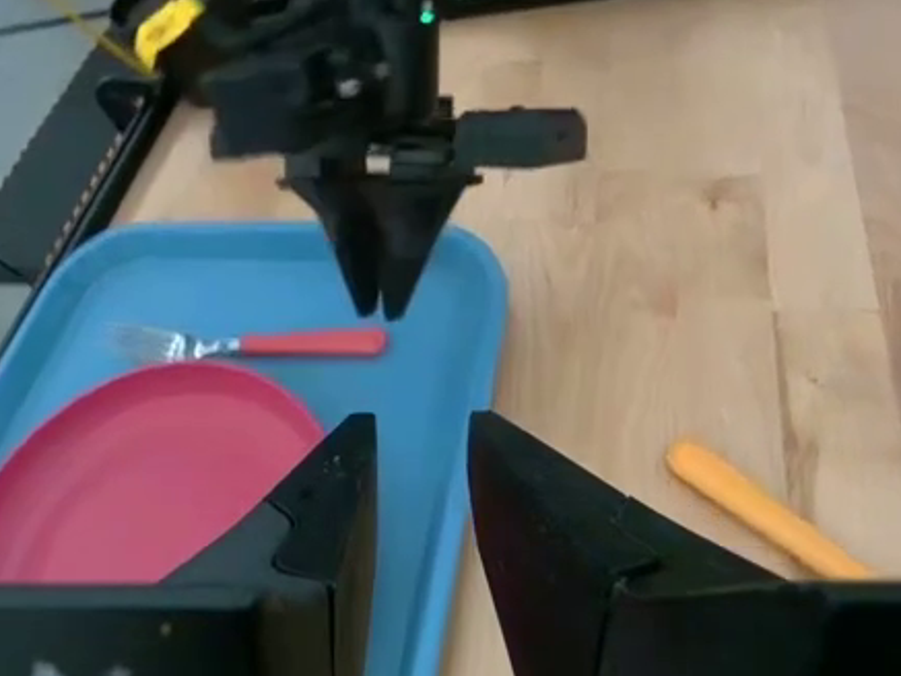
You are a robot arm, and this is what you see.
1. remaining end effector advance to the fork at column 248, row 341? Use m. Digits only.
0.311
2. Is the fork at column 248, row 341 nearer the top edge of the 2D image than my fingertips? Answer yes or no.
yes
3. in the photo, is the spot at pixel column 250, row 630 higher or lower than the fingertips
lower
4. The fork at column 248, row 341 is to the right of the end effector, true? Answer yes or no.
no
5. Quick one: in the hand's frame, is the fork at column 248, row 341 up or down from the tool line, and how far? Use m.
0.100 down
